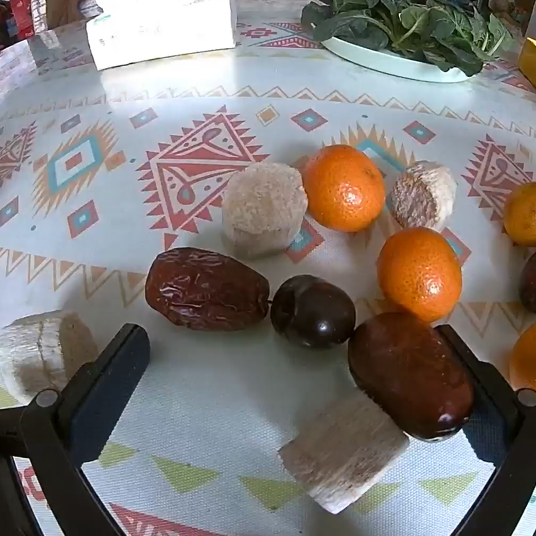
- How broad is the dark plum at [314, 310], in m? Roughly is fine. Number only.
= 0.03
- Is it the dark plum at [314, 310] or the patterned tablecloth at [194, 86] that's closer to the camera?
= dark plum
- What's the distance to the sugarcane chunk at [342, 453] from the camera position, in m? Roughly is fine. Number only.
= 0.07
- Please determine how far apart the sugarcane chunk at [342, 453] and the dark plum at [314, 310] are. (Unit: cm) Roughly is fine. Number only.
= 4
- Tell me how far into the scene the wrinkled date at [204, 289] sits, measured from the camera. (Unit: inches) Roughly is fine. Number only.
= 4
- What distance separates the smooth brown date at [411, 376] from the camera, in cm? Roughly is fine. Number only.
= 8
